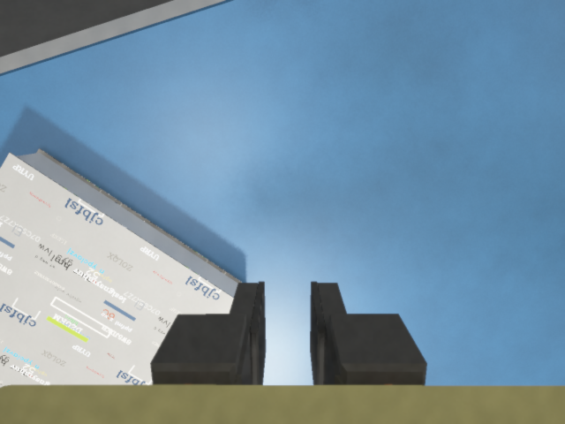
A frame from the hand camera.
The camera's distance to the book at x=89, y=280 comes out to 0.22 meters.
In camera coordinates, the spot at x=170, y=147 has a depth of 0.23 meters.
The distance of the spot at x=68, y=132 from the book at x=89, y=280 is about 0.09 meters.
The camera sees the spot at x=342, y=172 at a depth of 0.24 meters.
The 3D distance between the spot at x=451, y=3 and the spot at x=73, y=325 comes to 0.30 meters.
